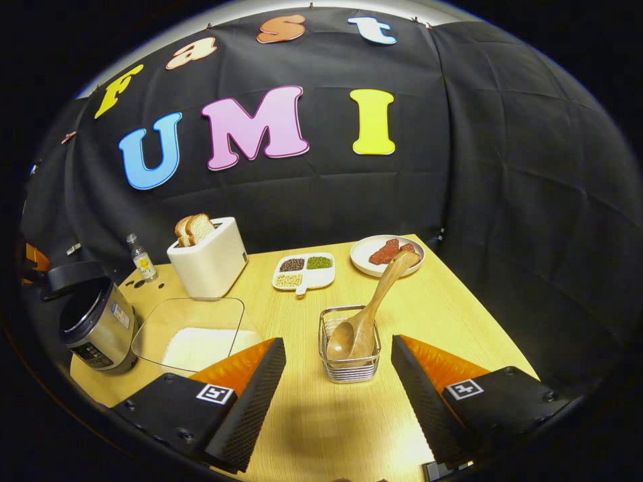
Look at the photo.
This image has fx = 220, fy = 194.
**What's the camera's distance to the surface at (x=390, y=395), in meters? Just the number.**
0.21

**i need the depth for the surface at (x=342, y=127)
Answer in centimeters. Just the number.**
64

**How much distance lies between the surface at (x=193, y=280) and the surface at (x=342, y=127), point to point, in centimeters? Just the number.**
70

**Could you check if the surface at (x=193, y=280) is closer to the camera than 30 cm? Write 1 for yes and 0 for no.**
0

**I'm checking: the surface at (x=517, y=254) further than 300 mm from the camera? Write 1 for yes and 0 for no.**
1

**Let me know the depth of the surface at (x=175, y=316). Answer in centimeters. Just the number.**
34

